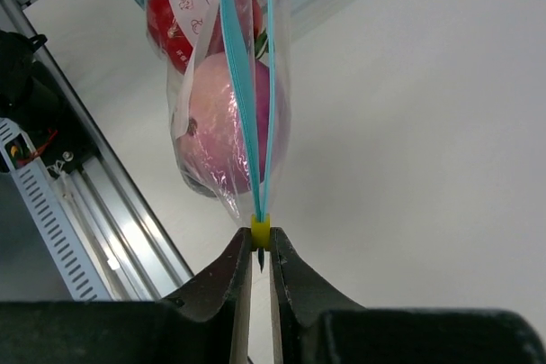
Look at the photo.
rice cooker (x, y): No rice cooker in this image.
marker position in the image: Marker not found.
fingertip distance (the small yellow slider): 1 centimetre.
